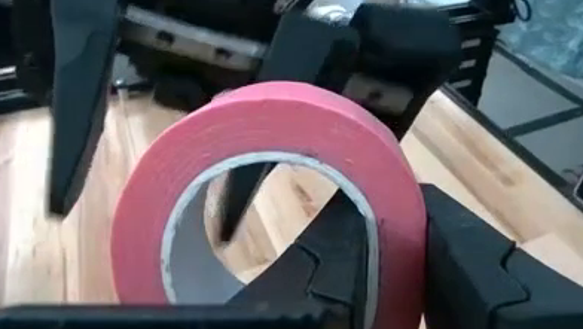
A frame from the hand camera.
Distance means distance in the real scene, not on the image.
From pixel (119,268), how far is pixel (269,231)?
39.7 cm.
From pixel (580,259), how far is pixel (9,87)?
74.7 cm.
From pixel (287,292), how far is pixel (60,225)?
50.7 cm.
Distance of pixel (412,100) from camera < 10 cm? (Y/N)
N.
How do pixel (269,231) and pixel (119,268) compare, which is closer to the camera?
Pixel (119,268).
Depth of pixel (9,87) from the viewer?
70.9 cm.
